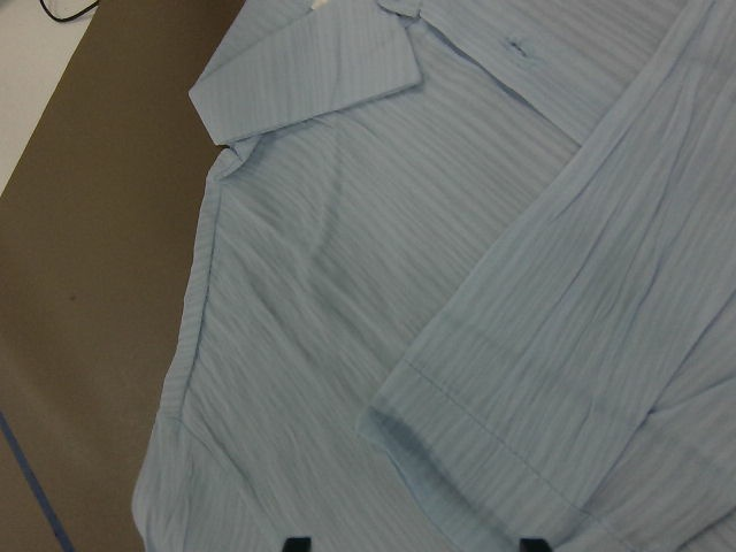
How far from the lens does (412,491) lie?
0.232 metres

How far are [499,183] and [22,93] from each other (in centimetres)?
57.7

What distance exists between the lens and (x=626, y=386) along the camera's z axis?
196 millimetres

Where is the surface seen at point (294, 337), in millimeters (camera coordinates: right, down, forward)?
(-37, 32, 267)

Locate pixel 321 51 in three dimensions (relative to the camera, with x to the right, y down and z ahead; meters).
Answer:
(-0.024, -0.112, 0.266)

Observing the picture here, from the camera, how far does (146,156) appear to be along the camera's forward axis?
323 millimetres

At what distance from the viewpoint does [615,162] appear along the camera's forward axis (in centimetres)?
20.2

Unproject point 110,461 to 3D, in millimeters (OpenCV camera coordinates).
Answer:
(-159, 116, 327)

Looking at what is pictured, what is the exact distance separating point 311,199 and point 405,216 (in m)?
0.053

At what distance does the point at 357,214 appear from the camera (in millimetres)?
254

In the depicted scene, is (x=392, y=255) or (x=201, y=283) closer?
(x=392, y=255)

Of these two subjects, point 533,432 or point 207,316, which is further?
point 207,316

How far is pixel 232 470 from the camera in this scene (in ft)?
0.922

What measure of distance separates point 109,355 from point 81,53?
20.3 centimetres

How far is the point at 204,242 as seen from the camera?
0.297m

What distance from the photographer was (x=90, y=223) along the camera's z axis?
1.134 feet

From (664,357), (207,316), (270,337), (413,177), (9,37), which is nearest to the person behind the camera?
(664,357)

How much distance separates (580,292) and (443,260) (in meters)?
0.058

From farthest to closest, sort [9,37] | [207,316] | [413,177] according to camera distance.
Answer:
1. [9,37]
2. [207,316]
3. [413,177]

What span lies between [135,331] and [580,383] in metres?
0.252

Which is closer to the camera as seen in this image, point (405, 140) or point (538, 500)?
point (538, 500)

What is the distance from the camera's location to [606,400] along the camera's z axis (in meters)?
0.199

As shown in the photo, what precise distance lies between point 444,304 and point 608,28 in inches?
5.01
